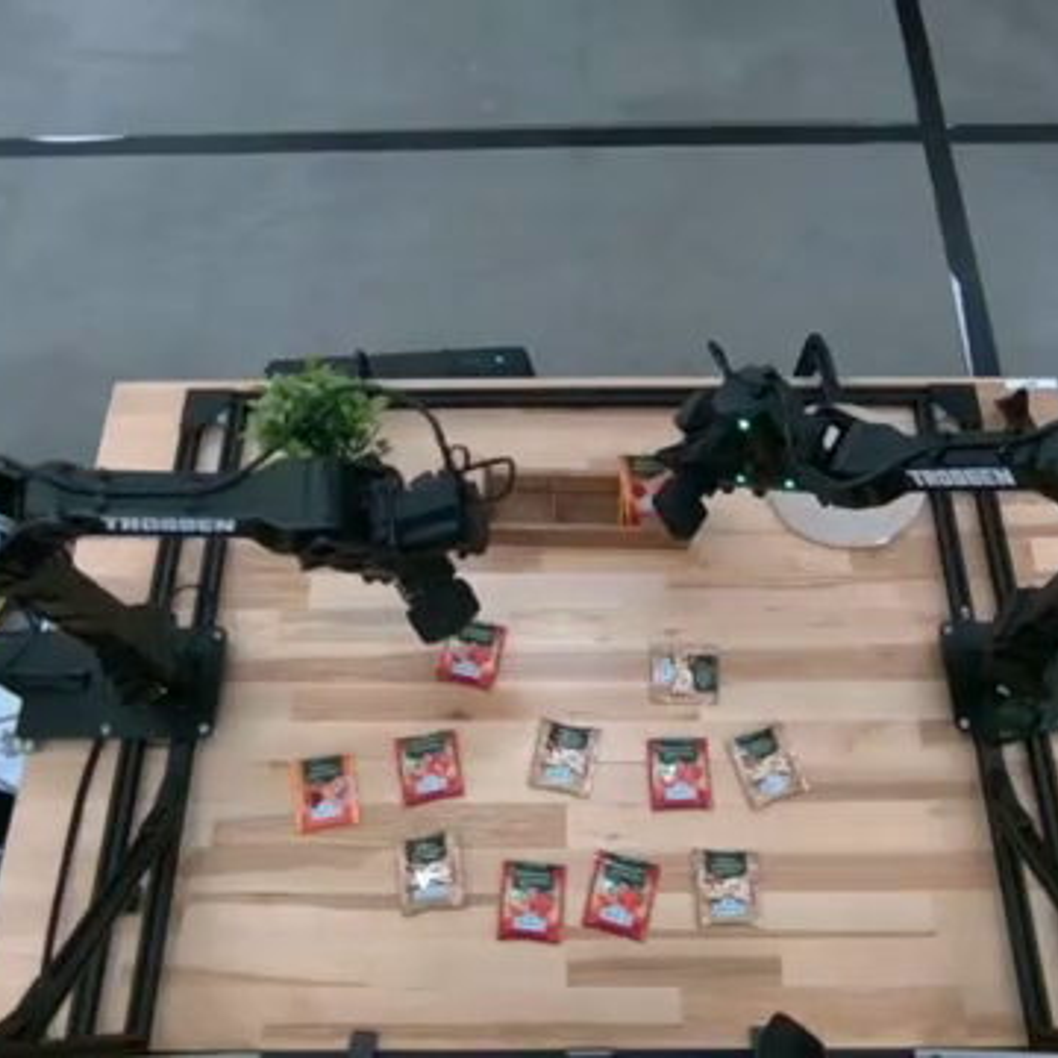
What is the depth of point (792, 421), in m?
0.85
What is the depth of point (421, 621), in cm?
86.5
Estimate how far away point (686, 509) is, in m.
0.95
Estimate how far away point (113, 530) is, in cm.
67.5
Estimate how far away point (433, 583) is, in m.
0.89
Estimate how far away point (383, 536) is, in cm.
73.7
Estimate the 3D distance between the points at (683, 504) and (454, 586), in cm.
24.7
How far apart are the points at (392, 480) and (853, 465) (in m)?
0.40
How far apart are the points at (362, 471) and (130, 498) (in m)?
0.17
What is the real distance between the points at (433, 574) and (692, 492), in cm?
27.3
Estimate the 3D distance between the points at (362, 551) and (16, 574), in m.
0.24
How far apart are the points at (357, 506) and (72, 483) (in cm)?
19.8
